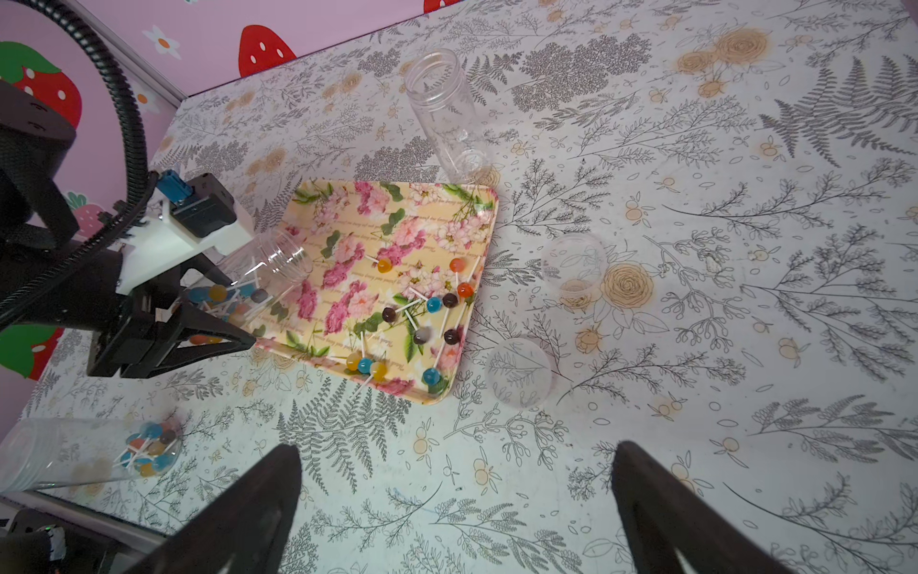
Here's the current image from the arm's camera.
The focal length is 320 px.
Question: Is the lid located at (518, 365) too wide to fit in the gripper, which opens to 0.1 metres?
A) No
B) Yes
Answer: A

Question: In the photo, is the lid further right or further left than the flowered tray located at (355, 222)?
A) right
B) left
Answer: A

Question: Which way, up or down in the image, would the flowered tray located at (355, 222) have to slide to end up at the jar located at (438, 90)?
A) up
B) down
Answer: A

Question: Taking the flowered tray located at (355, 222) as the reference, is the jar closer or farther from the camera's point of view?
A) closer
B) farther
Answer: A

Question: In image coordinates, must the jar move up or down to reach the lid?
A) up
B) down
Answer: B

